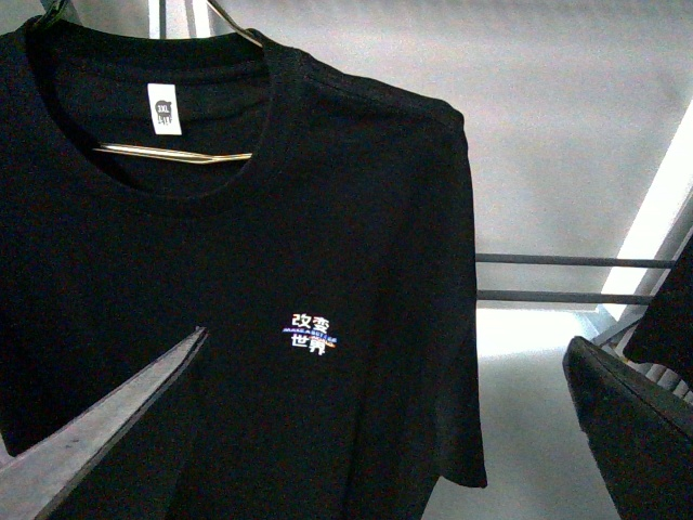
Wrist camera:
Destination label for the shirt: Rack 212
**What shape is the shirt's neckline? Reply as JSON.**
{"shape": "round"}

**Which is closer to the camera if you compare pixel x=639, y=388 and pixel x=344, y=236?**
pixel x=639, y=388

**Let me know the depth of pixel x=139, y=219. [millimeters]**
312

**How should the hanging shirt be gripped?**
Gently pinch the fabric, avoiding the print.

**In this picture, how far from the camera is the spot at pixel x=271, y=239? [millimeters]**
320

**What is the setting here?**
Clothes are hanging in front of a pale grey backdrop with dark horizontal bars.

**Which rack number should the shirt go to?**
The shirt should go to rack 212.

